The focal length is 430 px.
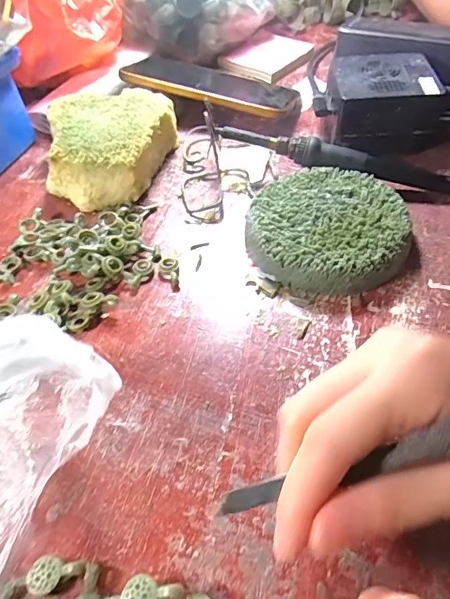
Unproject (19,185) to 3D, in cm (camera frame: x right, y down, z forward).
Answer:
(-17.3, -9.6, 36.4)

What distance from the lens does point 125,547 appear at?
186mm

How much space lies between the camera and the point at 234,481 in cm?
20.0

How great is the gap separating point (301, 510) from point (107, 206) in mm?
263

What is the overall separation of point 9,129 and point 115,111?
0.10 m

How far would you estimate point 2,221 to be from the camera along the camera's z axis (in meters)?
0.33

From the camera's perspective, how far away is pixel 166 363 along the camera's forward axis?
0.801 feet

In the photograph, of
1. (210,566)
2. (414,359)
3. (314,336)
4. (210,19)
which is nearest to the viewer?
(414,359)

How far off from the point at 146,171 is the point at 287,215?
0.12m

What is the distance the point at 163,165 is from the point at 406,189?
7.68 inches

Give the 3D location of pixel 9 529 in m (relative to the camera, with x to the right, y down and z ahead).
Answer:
(-0.092, 0.099, 0.186)

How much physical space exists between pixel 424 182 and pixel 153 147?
0.21 meters

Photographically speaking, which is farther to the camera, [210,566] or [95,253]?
[95,253]

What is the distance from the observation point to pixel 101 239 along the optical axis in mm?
287

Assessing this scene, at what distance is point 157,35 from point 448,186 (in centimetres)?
32.0

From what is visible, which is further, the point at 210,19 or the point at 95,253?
the point at 210,19

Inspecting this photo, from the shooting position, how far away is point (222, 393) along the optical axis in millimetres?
230

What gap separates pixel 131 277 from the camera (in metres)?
0.28

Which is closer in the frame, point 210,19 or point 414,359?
point 414,359

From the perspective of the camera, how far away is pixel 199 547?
18.4 centimetres

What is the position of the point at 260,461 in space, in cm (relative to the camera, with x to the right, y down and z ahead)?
(1.7, 7.7, 20.5)

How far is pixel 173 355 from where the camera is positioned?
247mm

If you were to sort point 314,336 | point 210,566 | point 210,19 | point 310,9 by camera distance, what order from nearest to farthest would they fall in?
point 210,566 → point 314,336 → point 210,19 → point 310,9
